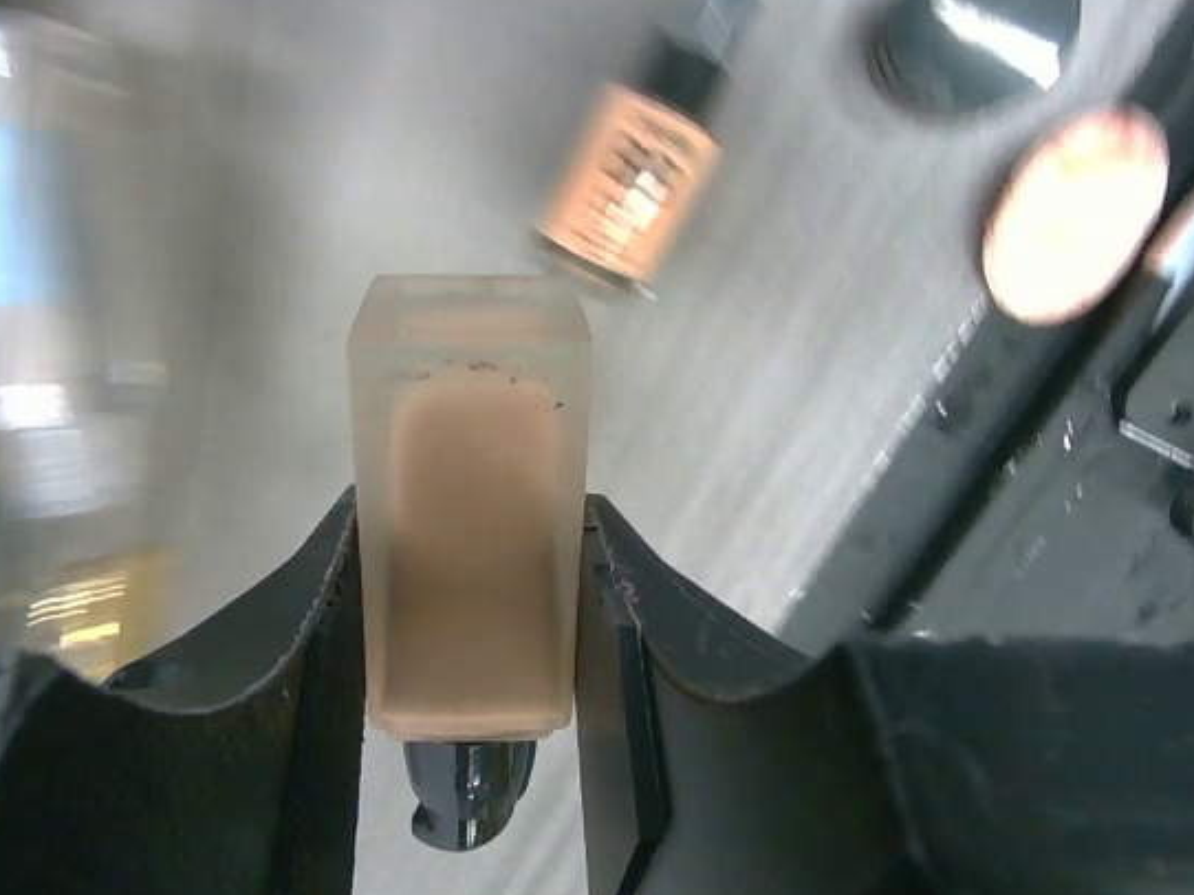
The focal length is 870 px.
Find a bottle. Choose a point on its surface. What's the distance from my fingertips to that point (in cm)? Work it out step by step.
Where the fingertips would meet: at (482, 505), depth ≈ 14.9 cm
Bottle: at (644, 162), depth ≈ 24.1 cm
Forward = object depth - fingertip depth = 24.1 - 14.9 = 9.2 cm
Right of the fingertips ≈ 4.3 cm
Down from the fingertips ≈ -8.4 cm
Straight-line distance = √(forward² + right² + down²) = √(9.2² + 4.3² + (-8.4)²) = 13.2 cm
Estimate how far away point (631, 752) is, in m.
0.082
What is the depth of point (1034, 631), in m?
0.273
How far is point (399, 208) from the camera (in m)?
0.298
